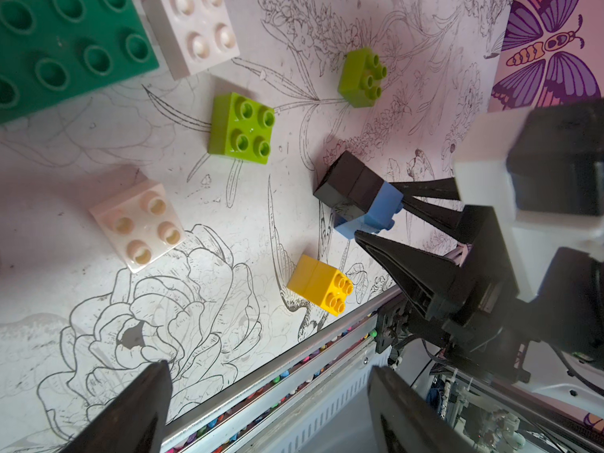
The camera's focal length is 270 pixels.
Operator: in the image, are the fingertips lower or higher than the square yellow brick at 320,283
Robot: lower
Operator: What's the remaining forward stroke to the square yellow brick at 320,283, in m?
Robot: 0.114 m
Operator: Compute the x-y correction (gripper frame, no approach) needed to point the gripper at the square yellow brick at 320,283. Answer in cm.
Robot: right: 3.8 cm, down: 4.8 cm
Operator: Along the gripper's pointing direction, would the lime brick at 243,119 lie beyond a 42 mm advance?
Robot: yep
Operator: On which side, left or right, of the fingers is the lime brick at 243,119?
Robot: left
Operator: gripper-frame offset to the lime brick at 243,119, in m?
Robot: left: 0.017 m, up: 0.072 m, forward: 0.095 m
